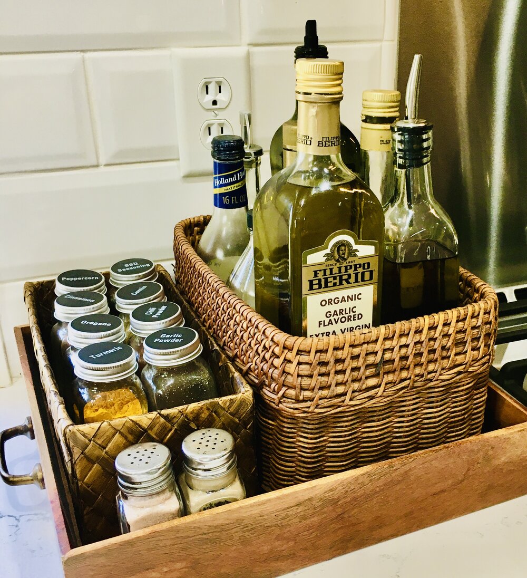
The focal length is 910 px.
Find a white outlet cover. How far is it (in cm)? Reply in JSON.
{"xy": [192, 107], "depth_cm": 90.8}
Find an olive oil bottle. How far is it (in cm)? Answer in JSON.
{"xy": [318, 224], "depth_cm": 66.0}
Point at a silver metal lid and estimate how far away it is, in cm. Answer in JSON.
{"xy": [105, 362], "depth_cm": 66.4}
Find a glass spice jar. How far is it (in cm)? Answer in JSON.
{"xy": [146, 487], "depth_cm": 61.2}
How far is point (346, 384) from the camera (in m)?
0.65
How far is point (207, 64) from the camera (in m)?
0.90
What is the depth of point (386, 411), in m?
0.68
